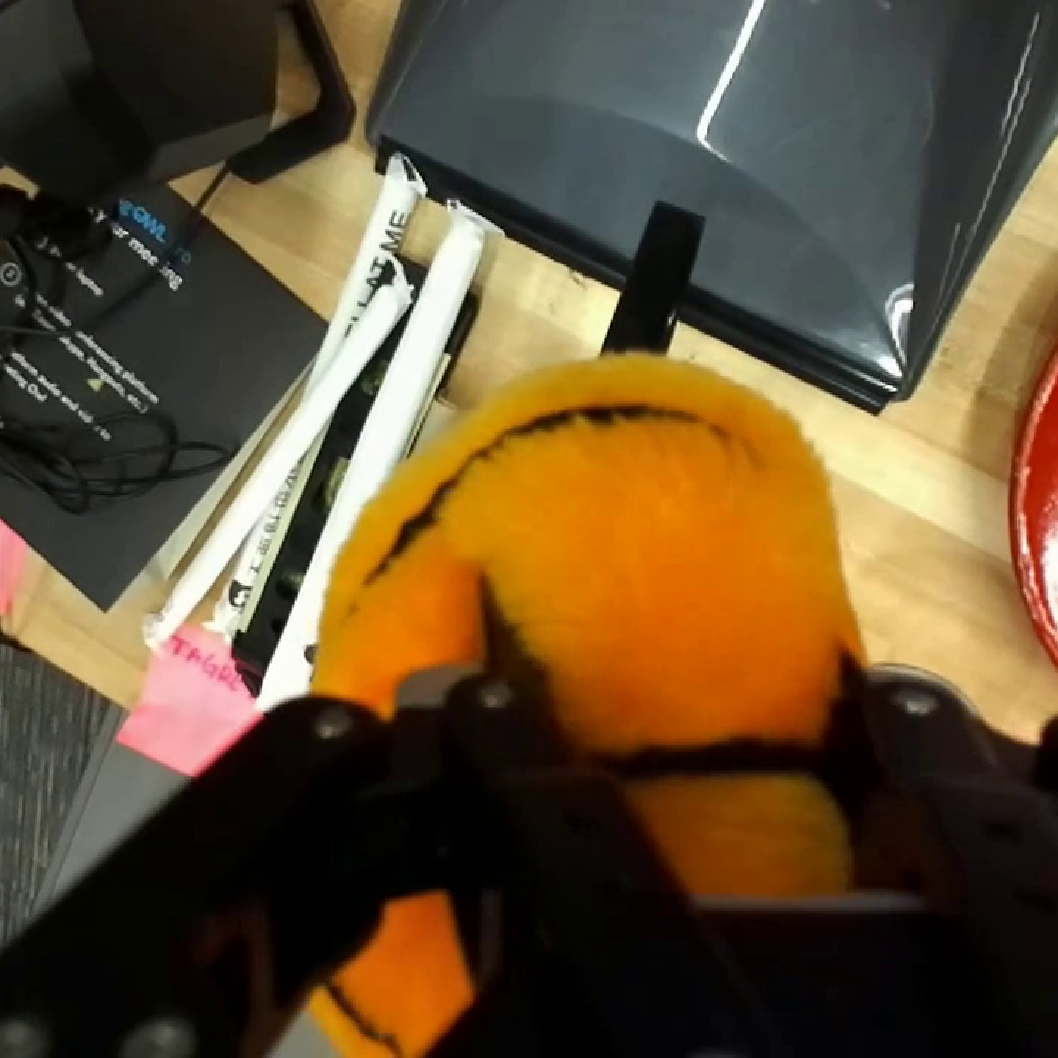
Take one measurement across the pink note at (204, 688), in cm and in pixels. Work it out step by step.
Real span ≈ 7.5 cm
Edges: (167, 766), (225, 644)
Span in pixels = √((225 - 167)² + (766 - 644)²) = 135 px
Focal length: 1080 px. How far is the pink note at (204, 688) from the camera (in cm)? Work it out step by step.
Depth = focal length × real span / span in pixels = 1080 × 7.5 / 135 = 60.0 cm
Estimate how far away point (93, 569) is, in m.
0.506
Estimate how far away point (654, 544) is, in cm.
14.9
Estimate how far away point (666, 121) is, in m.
0.399
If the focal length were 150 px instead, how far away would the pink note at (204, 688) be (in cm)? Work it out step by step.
Depth = focal length × real span / span in pixels = 150 × 7.5 / 135 = 8.3 cm
